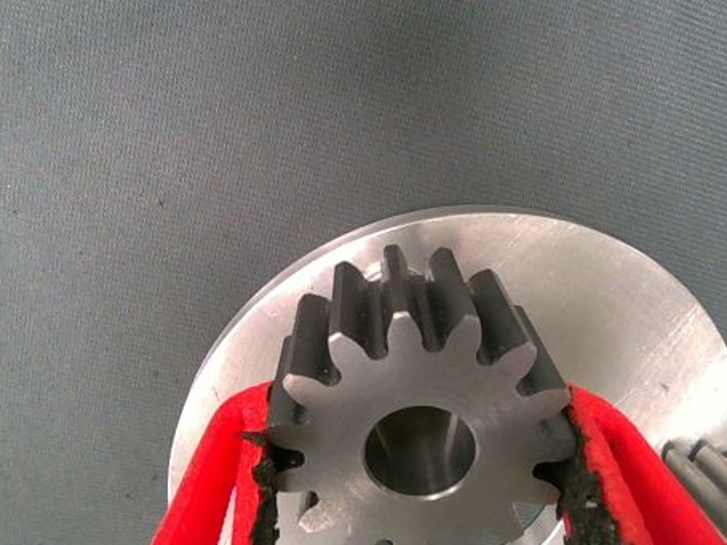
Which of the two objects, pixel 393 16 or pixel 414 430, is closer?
pixel 414 430

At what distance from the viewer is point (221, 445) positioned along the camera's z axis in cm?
8.0

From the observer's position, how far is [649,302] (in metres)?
0.139

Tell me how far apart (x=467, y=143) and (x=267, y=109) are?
42 mm

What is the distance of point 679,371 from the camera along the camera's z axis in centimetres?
14.6

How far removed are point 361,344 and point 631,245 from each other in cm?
9.0

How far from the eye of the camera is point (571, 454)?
8.4cm

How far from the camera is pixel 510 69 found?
0.418 ft

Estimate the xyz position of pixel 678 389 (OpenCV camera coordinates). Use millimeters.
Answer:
(74, 27, 147)

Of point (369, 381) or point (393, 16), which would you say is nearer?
point (369, 381)

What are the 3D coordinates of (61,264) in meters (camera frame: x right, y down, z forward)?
(-0.064, -0.002, 0.131)

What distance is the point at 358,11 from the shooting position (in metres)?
0.121

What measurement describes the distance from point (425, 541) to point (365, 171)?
0.073 m

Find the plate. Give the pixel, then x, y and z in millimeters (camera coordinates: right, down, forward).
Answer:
(630, 293), at (59, 5, 138)

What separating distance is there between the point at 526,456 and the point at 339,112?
0.249 ft

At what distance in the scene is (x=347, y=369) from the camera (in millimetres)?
79

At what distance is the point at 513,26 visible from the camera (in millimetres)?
125

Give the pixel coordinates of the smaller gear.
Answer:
(417, 437)
